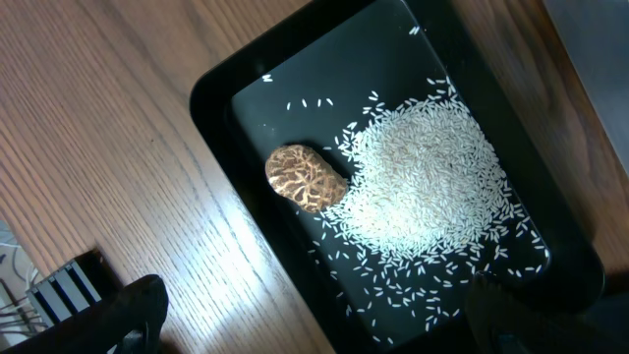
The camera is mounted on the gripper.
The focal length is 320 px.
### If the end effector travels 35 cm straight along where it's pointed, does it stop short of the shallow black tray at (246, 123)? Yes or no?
No.

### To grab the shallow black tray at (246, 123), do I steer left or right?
left

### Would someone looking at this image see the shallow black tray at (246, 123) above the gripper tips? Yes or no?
Yes.

